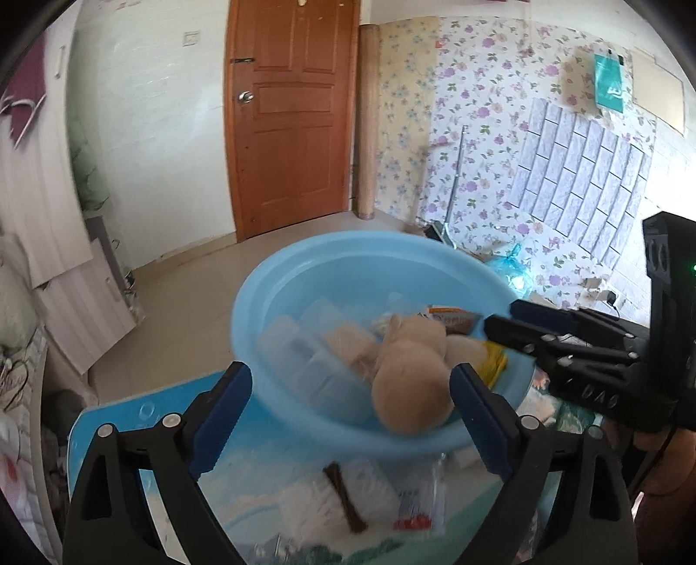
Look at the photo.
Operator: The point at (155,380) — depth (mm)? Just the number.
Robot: 772
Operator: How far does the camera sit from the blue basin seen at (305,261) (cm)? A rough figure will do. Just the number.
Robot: 27
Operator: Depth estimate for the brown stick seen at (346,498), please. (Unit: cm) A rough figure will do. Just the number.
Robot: 14
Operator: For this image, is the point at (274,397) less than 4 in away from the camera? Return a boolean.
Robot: False
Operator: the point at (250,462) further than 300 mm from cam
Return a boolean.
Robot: False
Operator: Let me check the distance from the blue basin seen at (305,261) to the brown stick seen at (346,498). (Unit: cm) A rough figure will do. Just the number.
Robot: 22
